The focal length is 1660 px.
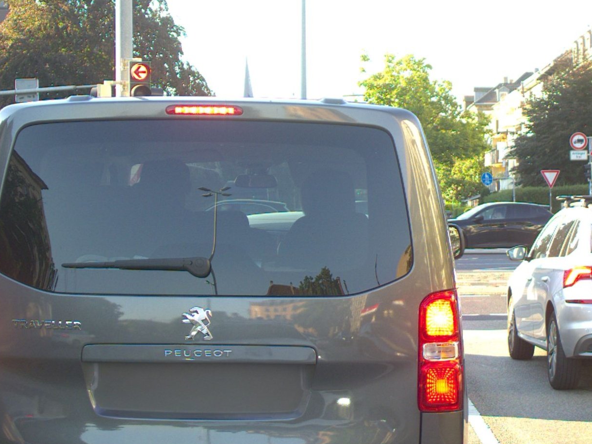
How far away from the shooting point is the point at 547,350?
16.1 m

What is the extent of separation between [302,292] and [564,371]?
28.5 ft

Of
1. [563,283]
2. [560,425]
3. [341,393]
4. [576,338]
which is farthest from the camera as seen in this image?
[563,283]

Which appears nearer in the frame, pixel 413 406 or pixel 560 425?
pixel 413 406

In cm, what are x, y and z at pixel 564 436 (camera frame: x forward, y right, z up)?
(1101, 178, -142)

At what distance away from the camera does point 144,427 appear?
5522 mm

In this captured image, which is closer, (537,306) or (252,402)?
(252,402)

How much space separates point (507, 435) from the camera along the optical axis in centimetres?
1107

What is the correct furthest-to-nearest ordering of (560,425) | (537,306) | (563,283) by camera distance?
(537,306) > (563,283) > (560,425)

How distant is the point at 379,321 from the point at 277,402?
429 millimetres

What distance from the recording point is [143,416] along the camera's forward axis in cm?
547

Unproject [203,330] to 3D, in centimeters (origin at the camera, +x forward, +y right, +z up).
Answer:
(542, -30, -35)

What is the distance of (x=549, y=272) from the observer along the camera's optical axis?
14.8 m

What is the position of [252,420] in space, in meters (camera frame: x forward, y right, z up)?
(5.48, -0.14, -0.65)

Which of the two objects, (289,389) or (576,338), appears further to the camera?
(576,338)

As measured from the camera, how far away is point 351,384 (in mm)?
5474

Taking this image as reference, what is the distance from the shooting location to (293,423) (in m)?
5.51

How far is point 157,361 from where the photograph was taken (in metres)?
5.51

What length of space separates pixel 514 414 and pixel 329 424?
688cm

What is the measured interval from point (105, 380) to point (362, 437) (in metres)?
0.88

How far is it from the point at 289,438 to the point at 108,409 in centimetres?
61

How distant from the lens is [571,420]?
11936 mm

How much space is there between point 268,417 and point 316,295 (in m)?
0.44
